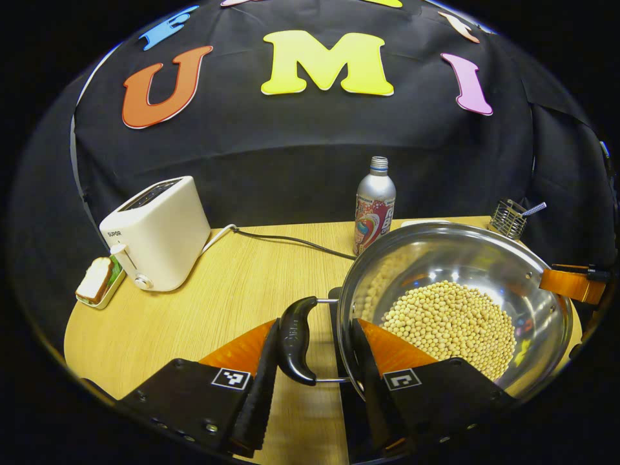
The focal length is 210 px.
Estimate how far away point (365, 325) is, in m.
0.130
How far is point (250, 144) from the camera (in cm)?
44.8
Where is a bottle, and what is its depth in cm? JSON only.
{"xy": [374, 191], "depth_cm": 27.7}
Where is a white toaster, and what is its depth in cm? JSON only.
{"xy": [157, 228], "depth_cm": 23.1}
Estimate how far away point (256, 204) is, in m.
0.532
